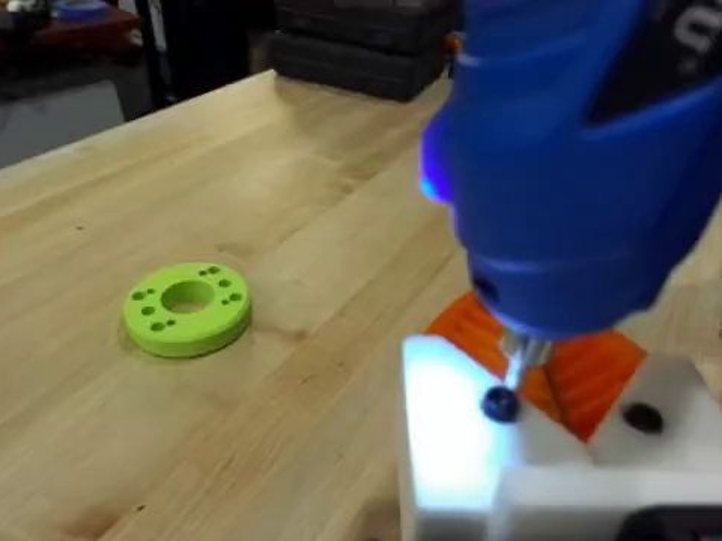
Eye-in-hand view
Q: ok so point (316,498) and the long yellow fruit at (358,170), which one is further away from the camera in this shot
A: long yellow fruit not found
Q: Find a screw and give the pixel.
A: (500,403)
